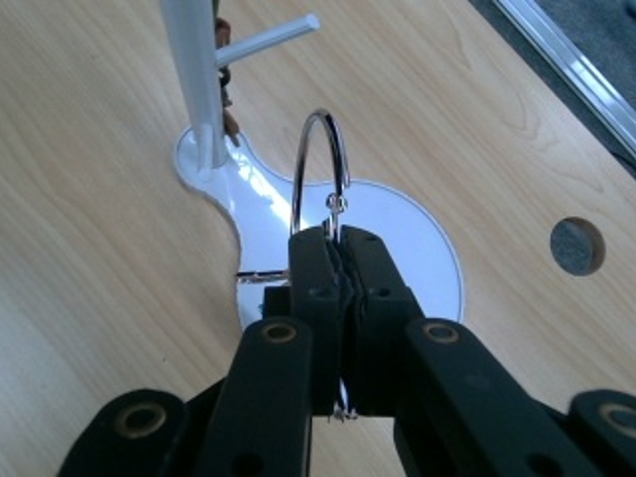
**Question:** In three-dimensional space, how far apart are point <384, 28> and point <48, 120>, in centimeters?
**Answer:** 28.6

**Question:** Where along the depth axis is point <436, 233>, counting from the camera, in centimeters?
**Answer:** 33.9

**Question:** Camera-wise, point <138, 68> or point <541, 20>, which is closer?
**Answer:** point <138, 68>

